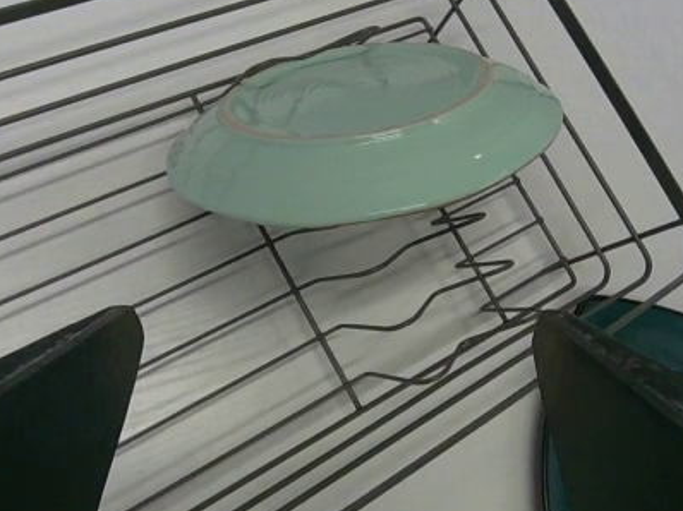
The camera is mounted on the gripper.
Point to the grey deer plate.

not in this picture

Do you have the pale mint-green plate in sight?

yep

